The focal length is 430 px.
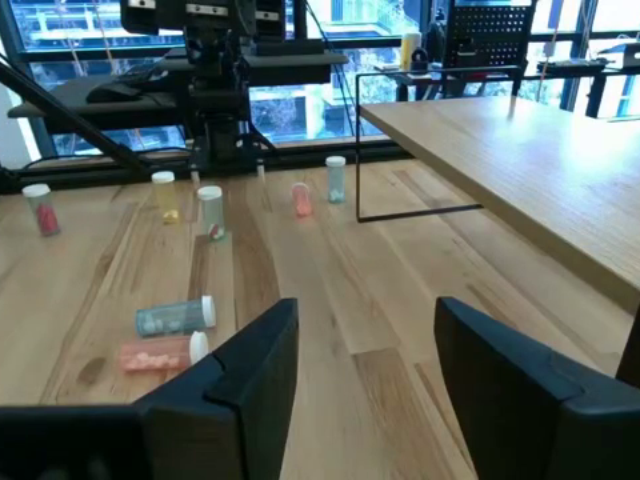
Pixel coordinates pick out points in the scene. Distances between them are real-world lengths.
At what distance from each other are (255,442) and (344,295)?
0.35 meters

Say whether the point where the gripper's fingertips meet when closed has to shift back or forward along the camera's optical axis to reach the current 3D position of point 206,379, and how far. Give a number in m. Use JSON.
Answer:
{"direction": "back", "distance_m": 0.043}

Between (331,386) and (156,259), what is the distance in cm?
27.0

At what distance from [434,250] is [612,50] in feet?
9.96

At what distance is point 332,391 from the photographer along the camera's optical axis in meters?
0.31

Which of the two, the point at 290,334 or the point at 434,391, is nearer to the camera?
the point at 290,334

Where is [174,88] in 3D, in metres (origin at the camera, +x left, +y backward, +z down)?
(0.359, -1.070, -0.372)

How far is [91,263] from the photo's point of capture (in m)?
0.48

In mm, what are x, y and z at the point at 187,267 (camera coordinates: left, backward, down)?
(142, -469, 29)

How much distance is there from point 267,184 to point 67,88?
78.8cm

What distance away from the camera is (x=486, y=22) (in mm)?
2180

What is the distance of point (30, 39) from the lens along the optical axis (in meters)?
3.14

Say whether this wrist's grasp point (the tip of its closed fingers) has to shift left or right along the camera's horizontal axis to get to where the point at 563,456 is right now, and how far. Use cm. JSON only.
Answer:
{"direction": "right", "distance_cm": 1.9}

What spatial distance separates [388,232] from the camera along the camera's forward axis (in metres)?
0.53

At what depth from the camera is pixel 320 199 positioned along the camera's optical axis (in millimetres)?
627

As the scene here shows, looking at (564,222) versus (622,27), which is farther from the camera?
(622,27)

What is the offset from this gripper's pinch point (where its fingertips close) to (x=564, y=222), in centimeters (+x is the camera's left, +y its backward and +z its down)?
(-10.7, -9.9, -2.7)

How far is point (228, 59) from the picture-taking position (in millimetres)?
645

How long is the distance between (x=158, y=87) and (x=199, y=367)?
1.15m

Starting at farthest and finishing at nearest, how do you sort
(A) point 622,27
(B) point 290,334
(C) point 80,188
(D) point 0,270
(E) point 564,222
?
1. (A) point 622,27
2. (C) point 80,188
3. (D) point 0,270
4. (E) point 564,222
5. (B) point 290,334

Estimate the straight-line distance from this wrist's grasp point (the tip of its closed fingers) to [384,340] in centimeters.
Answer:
25.8

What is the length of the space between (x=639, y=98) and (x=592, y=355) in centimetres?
490.1

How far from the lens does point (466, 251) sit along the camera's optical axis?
1.574ft

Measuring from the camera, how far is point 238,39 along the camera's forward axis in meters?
0.63

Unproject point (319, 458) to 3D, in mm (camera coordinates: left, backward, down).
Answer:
(0, -264, 134)

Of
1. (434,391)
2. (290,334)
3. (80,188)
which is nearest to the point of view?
(290,334)

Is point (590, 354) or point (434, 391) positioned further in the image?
point (590, 354)
